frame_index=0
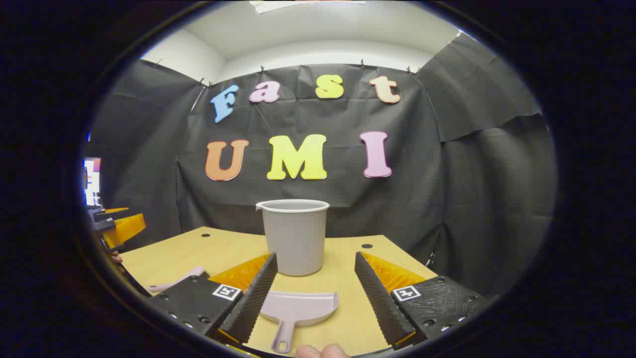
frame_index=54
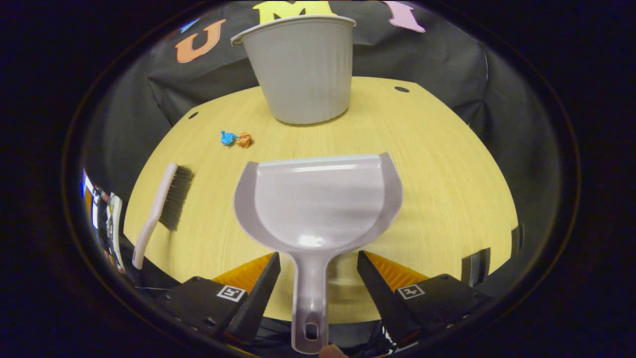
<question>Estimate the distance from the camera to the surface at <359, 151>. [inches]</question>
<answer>8.2</answer>
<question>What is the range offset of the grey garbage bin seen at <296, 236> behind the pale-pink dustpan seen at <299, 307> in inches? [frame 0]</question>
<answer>4.0</answer>
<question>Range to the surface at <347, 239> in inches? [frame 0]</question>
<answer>25.4</answer>
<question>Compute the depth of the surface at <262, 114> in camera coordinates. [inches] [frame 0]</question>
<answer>30.5</answer>
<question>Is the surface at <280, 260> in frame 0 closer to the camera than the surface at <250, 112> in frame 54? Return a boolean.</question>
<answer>false</answer>
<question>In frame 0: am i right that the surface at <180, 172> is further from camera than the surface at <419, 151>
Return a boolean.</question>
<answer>true</answer>
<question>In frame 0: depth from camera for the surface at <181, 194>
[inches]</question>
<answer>32.1</answer>
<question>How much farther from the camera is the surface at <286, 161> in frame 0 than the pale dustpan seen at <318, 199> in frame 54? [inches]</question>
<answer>23.0</answer>
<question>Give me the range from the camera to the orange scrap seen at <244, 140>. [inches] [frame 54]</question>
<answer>8.8</answer>
